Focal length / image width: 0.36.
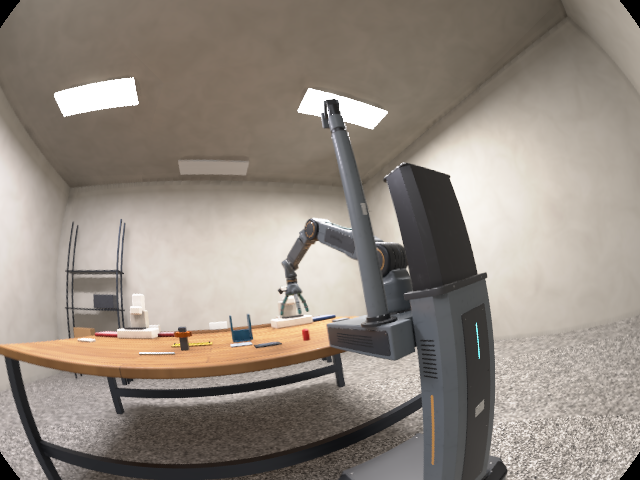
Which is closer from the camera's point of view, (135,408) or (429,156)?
(135,408)

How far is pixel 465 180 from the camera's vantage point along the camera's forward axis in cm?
261.5

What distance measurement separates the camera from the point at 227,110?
7.473ft

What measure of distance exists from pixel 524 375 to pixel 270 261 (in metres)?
3.620

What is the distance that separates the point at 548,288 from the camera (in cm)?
159.3

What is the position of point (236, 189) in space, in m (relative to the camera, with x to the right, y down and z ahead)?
(-1.453, -0.879, 3.785)

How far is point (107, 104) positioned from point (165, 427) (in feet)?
10.538

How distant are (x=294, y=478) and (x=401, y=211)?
140.0 centimetres

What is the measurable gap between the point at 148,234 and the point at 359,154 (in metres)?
3.686

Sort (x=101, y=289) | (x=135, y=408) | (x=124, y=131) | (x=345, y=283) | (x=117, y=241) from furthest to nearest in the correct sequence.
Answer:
(x=345, y=283), (x=117, y=241), (x=101, y=289), (x=124, y=131), (x=135, y=408)

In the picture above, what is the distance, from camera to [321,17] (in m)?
1.354

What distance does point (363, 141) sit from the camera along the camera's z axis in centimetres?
331.6

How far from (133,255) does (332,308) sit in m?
3.414

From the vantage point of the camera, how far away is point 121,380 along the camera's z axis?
2015 millimetres

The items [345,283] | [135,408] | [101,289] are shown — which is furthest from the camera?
[345,283]

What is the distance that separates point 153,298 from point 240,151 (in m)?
2.546

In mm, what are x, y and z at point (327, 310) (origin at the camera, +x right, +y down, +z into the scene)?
(128, 1200, 3813)

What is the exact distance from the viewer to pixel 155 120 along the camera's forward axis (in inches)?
80.24

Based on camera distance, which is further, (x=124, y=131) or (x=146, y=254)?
(x=146, y=254)

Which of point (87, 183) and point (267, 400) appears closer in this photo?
point (267, 400)

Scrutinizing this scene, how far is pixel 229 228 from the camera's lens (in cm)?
354.6

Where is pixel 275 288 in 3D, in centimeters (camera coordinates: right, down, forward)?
(-70.6, 77.0, 357.3)

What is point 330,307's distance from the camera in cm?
385.1
